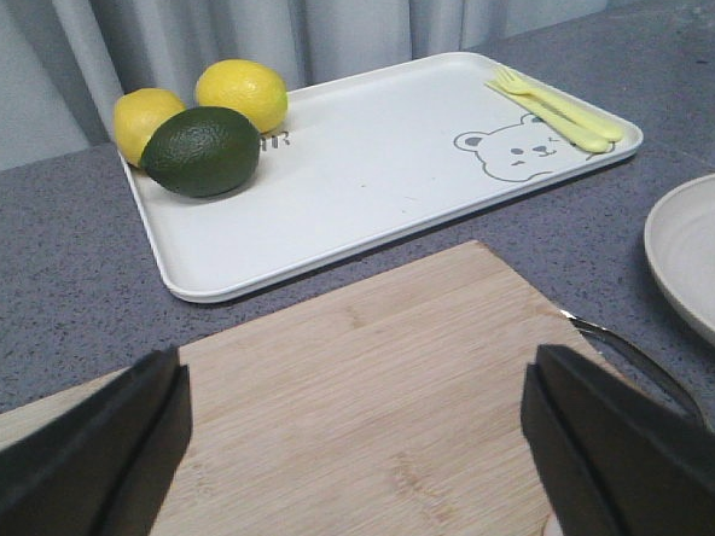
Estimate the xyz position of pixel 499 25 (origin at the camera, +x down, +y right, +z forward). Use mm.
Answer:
(-295, 173, 716)

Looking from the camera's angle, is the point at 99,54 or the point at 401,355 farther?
the point at 99,54

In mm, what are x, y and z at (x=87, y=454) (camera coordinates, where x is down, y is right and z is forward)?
(24, -34, 77)

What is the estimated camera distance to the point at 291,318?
0.33 metres

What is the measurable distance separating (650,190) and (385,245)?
19.6 cm

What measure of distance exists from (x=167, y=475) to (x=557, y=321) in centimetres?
24.4

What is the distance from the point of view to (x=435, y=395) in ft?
0.91

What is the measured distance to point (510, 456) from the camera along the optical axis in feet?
0.82

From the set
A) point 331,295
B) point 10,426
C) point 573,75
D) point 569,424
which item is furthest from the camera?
point 573,75

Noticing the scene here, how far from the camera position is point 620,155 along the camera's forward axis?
444 mm

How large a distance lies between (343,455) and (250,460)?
40 mm

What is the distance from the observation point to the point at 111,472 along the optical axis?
0.275 feet

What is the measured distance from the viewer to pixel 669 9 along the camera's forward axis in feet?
2.43

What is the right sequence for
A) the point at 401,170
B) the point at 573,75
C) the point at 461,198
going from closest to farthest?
the point at 461,198
the point at 401,170
the point at 573,75

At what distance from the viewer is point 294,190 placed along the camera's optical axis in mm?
457

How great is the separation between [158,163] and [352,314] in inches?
7.71

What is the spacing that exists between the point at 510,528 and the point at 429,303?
12.6 centimetres

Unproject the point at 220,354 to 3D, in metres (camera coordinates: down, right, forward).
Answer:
(0.045, -0.071, 0.308)

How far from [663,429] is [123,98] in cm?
48.7

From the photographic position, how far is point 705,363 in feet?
0.98

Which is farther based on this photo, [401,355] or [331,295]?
[331,295]

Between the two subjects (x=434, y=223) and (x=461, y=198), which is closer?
(x=434, y=223)

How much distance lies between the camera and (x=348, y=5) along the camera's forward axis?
60.8 cm
